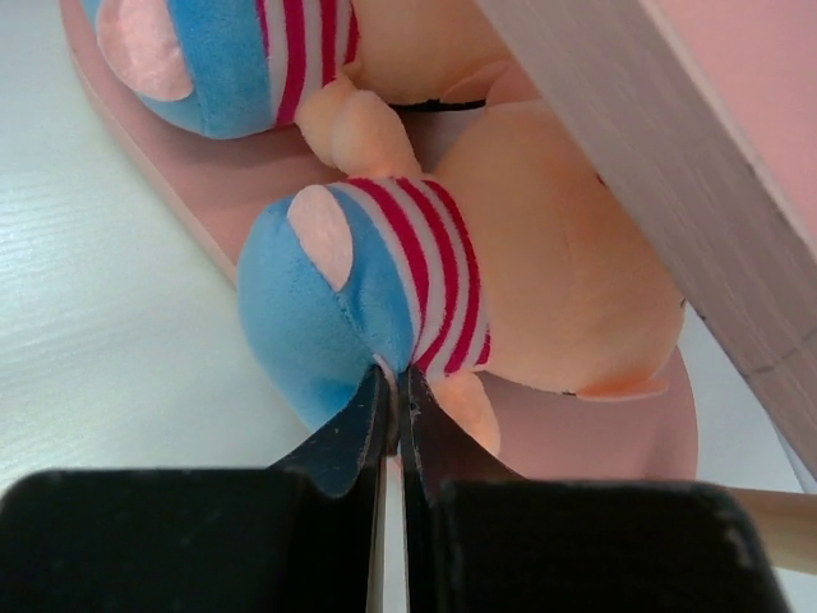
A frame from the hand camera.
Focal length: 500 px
Is 69 mm more than the distance from the fingertips to the peach toy near (536, 294)? (yes/no)
=> yes
